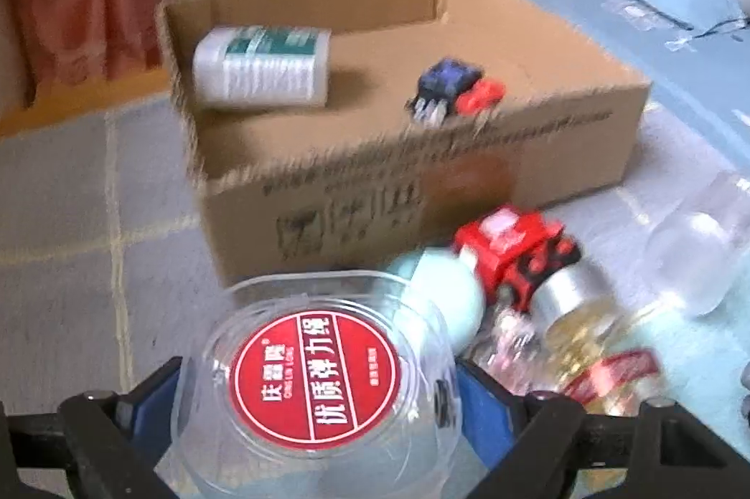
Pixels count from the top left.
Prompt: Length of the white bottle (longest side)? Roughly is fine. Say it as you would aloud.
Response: three inches

